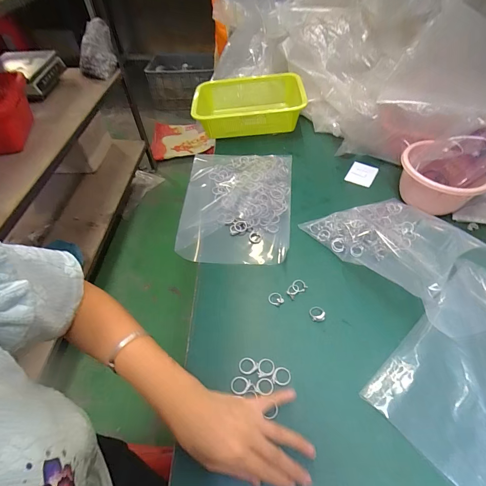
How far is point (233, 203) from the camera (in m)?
0.553
